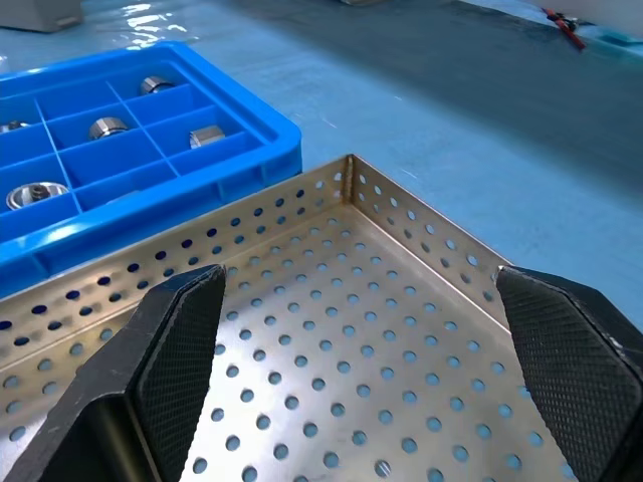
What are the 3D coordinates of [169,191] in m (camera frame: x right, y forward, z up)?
(-0.074, 0.201, 0.026)

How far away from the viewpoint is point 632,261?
0.23 meters

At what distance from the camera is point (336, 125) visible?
1.162ft

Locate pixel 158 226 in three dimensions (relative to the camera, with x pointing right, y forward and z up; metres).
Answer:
(-0.082, 0.206, 0.008)

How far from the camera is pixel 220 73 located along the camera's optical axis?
0.32 meters

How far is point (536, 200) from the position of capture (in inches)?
10.65

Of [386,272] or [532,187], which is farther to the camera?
[532,187]

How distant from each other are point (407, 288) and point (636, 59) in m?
0.45

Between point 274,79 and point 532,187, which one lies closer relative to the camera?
point 532,187

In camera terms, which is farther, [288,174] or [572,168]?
[572,168]

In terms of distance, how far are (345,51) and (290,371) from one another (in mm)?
422

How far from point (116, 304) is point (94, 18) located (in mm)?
626

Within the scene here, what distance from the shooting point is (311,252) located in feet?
0.81

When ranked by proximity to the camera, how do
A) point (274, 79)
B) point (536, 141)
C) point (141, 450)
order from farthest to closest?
point (274, 79), point (536, 141), point (141, 450)

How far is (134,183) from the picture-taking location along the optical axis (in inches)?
9.62

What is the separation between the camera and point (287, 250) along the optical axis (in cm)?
24.6

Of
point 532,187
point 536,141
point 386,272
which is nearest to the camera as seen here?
point 386,272

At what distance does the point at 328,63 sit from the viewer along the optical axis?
1.508 ft

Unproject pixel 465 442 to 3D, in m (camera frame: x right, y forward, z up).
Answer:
(0.064, 0.166, -0.085)

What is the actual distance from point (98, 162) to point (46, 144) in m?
0.05

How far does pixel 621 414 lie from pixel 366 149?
11.18 inches

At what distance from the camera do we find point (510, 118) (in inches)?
13.93

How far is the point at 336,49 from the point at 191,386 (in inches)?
19.58
